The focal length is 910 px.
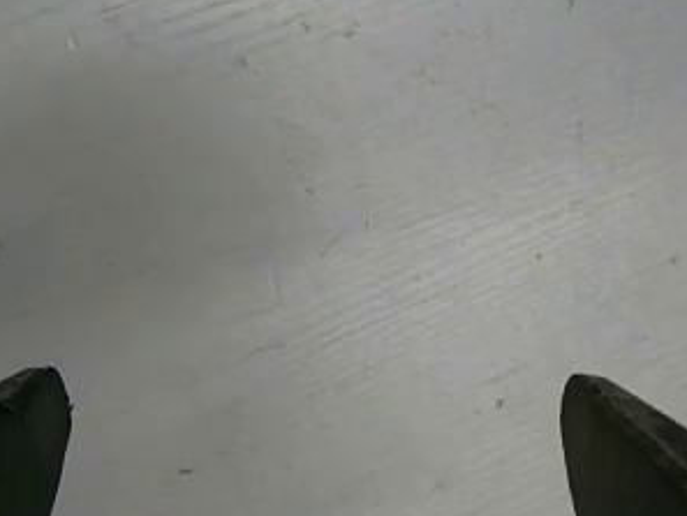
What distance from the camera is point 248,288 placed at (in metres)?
0.250

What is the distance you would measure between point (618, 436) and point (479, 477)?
16.3 centimetres

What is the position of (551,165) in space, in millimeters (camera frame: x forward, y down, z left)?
(259, -26, -59)

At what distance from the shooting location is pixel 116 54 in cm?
23.1

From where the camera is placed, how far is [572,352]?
273 millimetres

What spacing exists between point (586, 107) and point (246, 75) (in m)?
0.096

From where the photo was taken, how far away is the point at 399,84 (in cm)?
24.6

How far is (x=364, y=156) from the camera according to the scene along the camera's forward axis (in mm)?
248

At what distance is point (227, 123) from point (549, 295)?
0.106 m

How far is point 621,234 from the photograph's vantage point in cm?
26.7

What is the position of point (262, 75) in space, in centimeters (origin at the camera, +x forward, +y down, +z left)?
(23.9, -4.7, 2.1)

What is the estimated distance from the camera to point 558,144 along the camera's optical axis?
258 mm

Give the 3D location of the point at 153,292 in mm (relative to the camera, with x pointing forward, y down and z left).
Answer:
(245, 9, 51)

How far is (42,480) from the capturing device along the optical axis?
0.140m

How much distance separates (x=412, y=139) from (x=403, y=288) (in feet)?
0.137

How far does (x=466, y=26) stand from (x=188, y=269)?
3.90 inches

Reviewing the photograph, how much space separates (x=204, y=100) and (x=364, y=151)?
0.045 metres

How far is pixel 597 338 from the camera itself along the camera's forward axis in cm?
27.3
